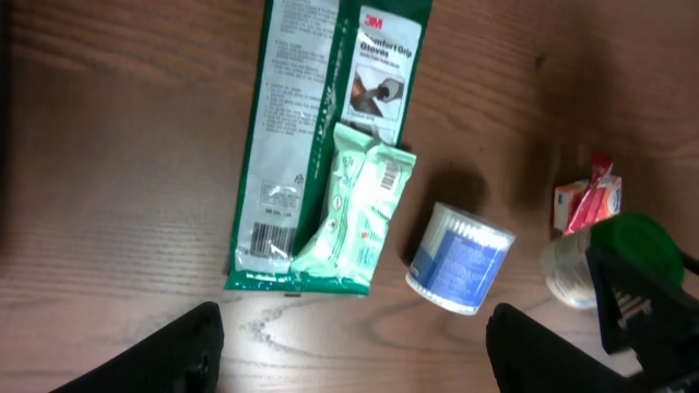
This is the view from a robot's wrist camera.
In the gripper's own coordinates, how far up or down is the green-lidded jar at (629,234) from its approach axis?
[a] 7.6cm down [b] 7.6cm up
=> a
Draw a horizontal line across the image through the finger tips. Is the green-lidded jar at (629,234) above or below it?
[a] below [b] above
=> b
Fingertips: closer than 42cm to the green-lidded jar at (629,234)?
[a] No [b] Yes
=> b
